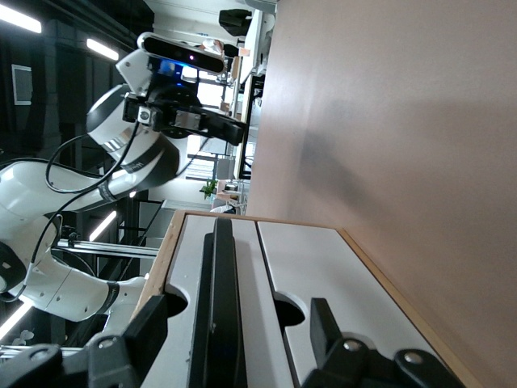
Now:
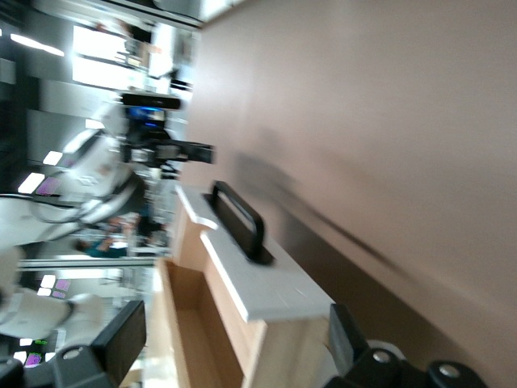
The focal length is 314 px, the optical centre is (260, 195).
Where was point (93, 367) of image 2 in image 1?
on the gripper
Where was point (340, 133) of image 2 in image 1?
out of view
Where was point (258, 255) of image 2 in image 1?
moved
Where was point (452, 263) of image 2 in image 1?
out of view
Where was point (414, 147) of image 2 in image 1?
out of view
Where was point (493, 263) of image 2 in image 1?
out of view
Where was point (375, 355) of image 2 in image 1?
on the gripper
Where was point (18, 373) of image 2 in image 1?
on the gripper
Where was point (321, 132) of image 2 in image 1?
out of view
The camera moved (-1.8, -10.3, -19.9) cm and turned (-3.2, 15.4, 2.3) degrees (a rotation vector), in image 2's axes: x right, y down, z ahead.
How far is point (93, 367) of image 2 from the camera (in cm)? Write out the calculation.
Same point in image 1: it moves with the camera, so can't triangulate
Depth by eye ≈ 9.9 cm
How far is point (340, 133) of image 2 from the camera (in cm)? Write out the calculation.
Same point in image 1: out of view, so can't triangulate
Depth by eye ≈ 42.5 cm
